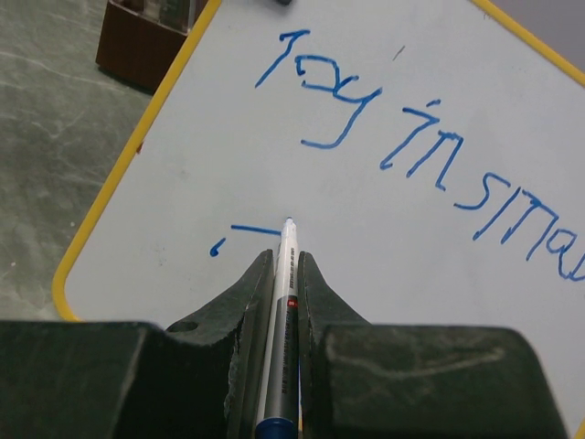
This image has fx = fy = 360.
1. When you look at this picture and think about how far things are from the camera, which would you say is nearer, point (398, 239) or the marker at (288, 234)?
The marker at (288, 234) is the nearer one.
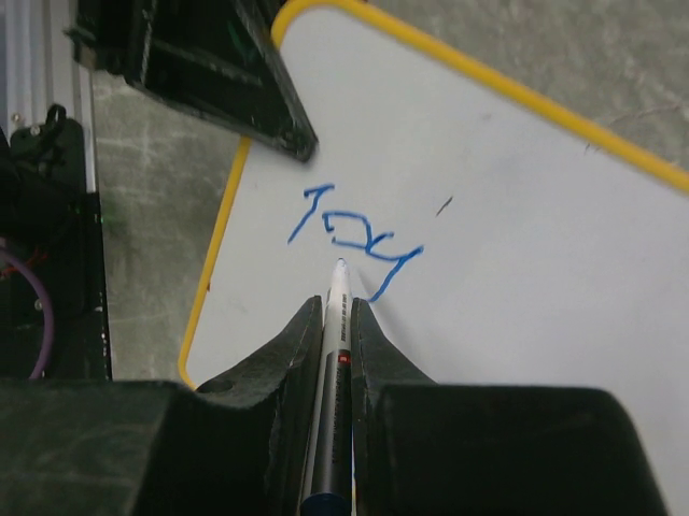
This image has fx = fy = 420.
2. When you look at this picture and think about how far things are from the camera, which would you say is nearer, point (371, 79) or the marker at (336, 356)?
The marker at (336, 356) is the nearer one.
